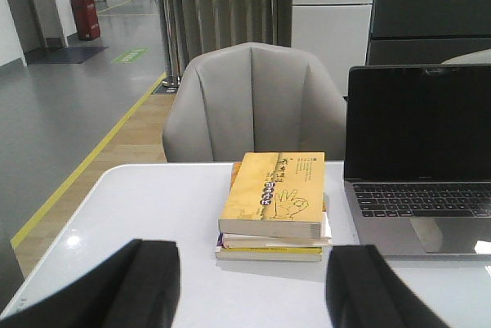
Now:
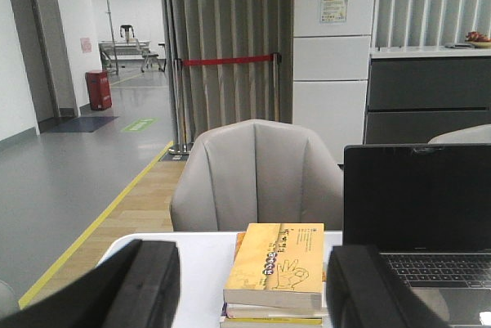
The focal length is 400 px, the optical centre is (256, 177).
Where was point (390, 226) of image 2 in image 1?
[394, 155]
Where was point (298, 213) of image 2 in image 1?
[297, 142]
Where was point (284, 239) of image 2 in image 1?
[283, 168]
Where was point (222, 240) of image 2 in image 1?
[217, 170]
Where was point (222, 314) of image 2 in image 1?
[218, 244]
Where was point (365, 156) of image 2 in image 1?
[372, 78]
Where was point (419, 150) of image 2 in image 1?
[431, 72]
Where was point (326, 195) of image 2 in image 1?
[327, 124]
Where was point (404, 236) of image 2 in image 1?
[409, 165]
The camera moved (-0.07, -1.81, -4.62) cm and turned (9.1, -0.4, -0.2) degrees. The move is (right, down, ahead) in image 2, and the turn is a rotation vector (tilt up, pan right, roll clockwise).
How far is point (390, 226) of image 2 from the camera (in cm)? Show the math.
Match in image 1: (394, 155)
Lens distortion: small
Without the rotation = (394, 155) rotated by (-9.1, 0.4, 0.2) degrees = (398, 219)
Disparity in x = 398 − 390 = 8 px, too small to triangulate
Estimated depth ≈ 77.0 cm
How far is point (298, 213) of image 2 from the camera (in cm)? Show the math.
Match in image 1: (297, 142)
Lens distortion: small
Without the rotation = (297, 142) rotated by (-9.1, 0.4, 0.2) degrees = (300, 206)
Disparity in y = 206 − 213 = -7 px, too small to triangulate
Estimated depth ≈ 113.4 cm
